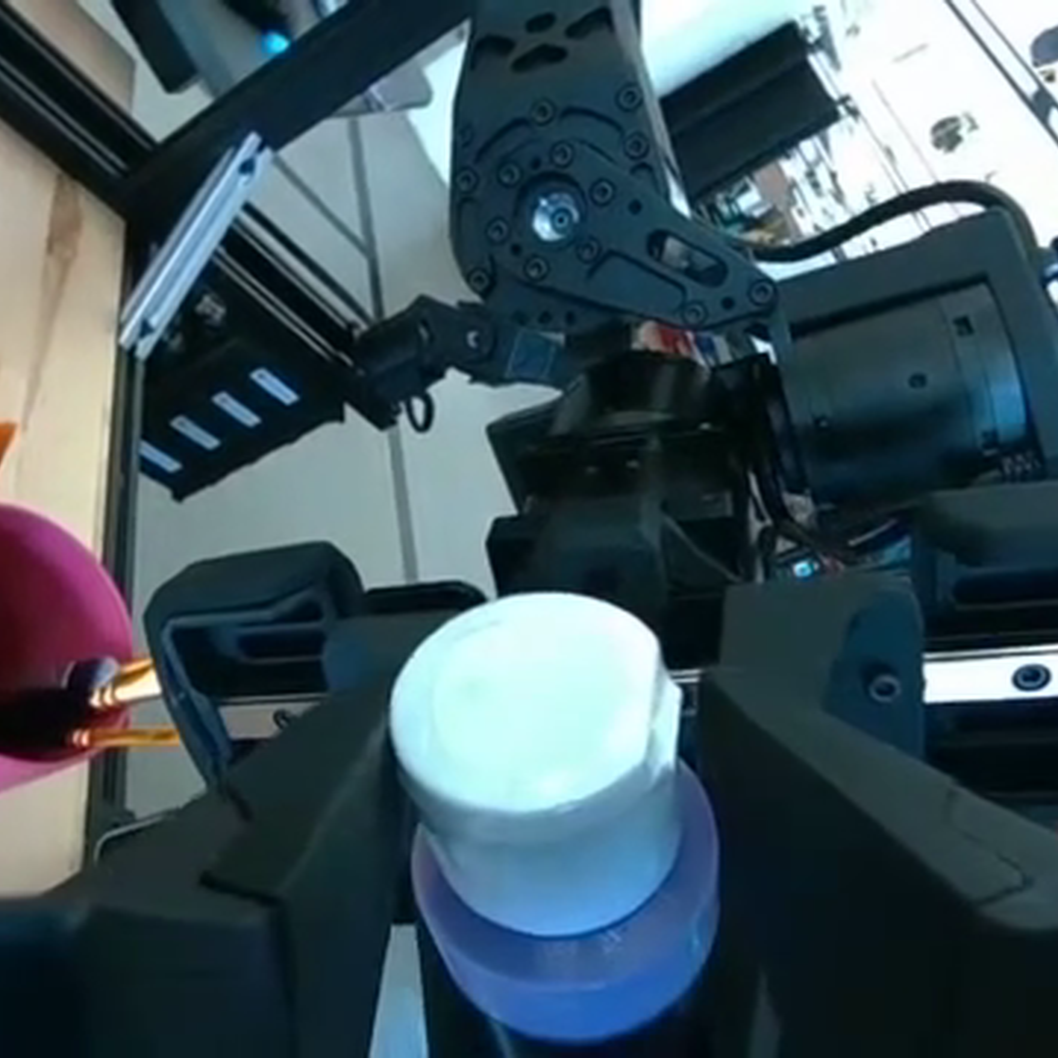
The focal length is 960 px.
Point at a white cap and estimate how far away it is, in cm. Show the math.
Position in the image: (536, 700)
Edge pixels: (536, 595), (536, 933)
Size in pixels = 933 - 595 = 338 px
Physical size ≈ 3.4 cm
Depth = focal length · physical size / size in pixels = 960 · 3.4 / 338 = 9.7 cm
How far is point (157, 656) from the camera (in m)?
0.195
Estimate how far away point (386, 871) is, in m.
0.091
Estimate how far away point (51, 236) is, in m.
0.540
